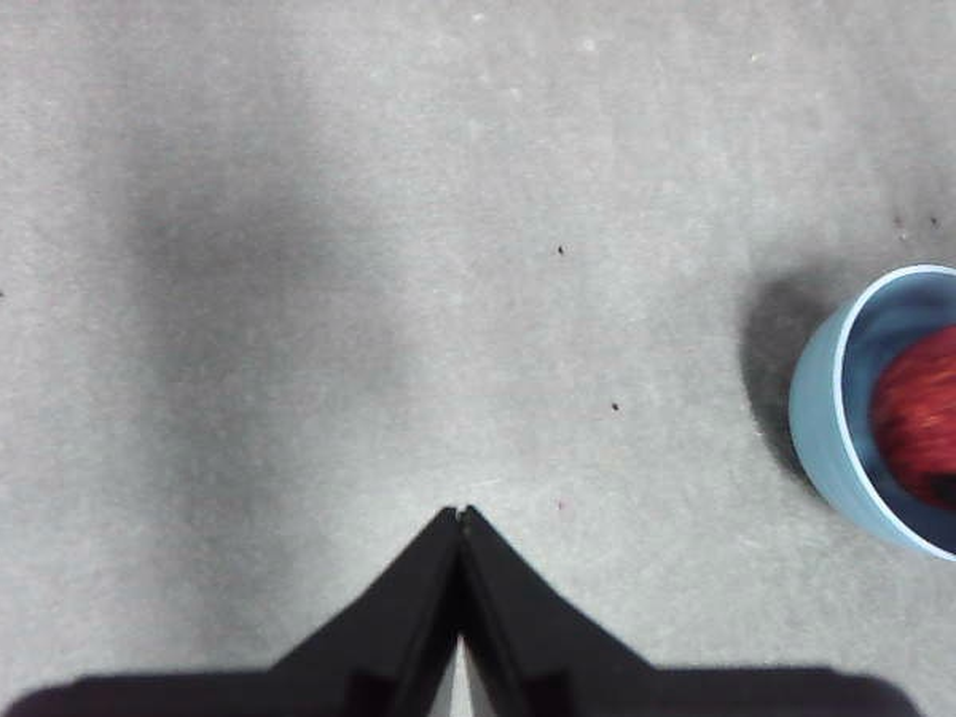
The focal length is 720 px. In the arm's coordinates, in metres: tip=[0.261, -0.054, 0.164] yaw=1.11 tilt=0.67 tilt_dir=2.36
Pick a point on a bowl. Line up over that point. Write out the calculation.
Bowl: at (837, 415)
Spot straight below the gripper: (361, 573)
Gap right in the picture ≈ 0.168 m
Gap up in the picture ≈ 0.055 m
Picture right, in the arm's axes = (cos(yaw), sin(yaw)) = (cos(1.11), sin(1.11)) = (0.445, 0.896)
Picture up, in the arm's axes = (-sin(yaw), cos(yaw)) = (-0.896, 0.445)
Move = gap right × picture right + gap up × picture up = 0.168 × (0.445, 0.896) + 0.055 × (-0.896, 0.445) = (0.025, 0.175) m
New position = tip + move = (0.261, -0.054) + (0.025, 0.175) = (0.286, 0.121) m
Distance to move = √(0.025² + 0.175²) = 0.177 m
Lined up already (within 0.02 m)? 0.177 ≥ 0.02, so no
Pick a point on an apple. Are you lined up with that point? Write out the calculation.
Apple: at (916, 415)
Spot straight below the gripper: (361, 573)
Gap right in the picture ≈ 0.223 m
Gap up in the picture ≈ 0.063 m
Picture right, in the arm's axes = (cos(yaw), sin(yaw)) = (cos(1.11), sin(1.11)) = (0.445, 0.896)
Picture up, in the arm's axes = (-sin(yaw), cos(yaw)) = (-0.896, 0.445)
Move = gap right × picture right + gap up × picture up = 0.223 × (0.445, 0.896) + 0.063 × (-0.896, 0.445) = (0.043, 0.228) m
New position = tip + move = (0.261, -0.054) + (0.043, 0.228) = (0.304, 0.174) m
Distance to move = √(0.043² + 0.228²) = 0.232 m
Lined up (within 0.02 m)? 0.232 ≥ 0.02, so no
